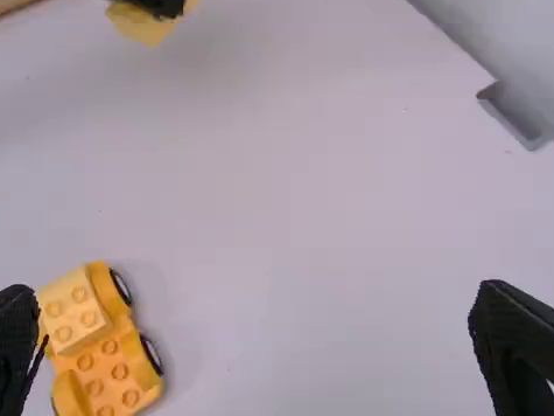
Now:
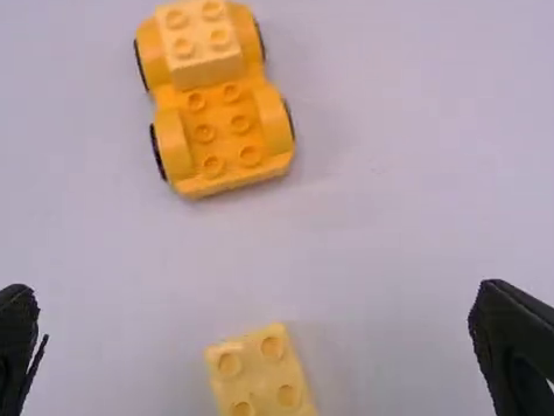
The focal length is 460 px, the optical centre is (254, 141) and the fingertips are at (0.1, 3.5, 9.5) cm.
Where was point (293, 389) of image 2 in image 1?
out of view
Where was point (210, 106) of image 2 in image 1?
[95, 362]
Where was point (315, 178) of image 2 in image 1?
[183, 389]
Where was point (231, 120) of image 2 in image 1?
[112, 370]
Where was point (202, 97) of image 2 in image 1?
[87, 356]
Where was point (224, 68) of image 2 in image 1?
[96, 334]
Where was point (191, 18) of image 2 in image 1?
[64, 305]
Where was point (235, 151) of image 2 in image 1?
[118, 396]
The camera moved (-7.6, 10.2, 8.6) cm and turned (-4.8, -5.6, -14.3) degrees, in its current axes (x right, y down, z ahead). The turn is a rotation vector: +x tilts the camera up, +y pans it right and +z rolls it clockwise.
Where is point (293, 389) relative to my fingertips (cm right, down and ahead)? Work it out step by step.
Match in image 1: out of view, so can't triangulate
Estimated depth ≈ 16.3 cm
Right of the camera = (x - centre x) · depth / focal length = (293 - 254) · 16.3 / 460 = 1.4 cm
Down from the camera = (y - centre y) · depth / focal length = (389 - 141) · 16.3 / 460 = 8.8 cm
Offset = (right, down, depth) - fingertips = (1.4, 8.8, 16.3) - (0.1, 3.5, 9.5) = (1.3, 5.3, 6.8) cm
Would closing now pinch that exact spot? no
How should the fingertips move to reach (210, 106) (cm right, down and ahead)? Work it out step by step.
Match in image 1: (95, 362)
Lens distortion: small
Corrected for the turn = (95, 362) rotated by (4.8, 5.6, 14.3) degrees = (106, 273)
Parallax in y = 273 - 106 = 167 px
Pixels from centre = 273 - 141 = 132 px
Depth = (focal length · move down - pixels from centre · move ahead) / parallax = (460 · 10.2 - 132 · 8.6) / 167 = (4692 - 1135.2) / 167 = 3556.8 / 167 = 21.3 cm
Right of the camera = (x - centre x) · depth / focal length = (210 - 254) · 21.3 / 460 = -2.0 cm
Down from the camera = (y - centre y) · depth / focal length = (106 - 141) · 21.3 / 460 = -1.6 cm
Offset = (right, down, depth) - fingertips = (-2.0, -1.6, 21.3) - (0.1, 3.5, 9.5) = (-2.1, -5.1, 11.8) cm
Would closing now pinch that exact spot? no
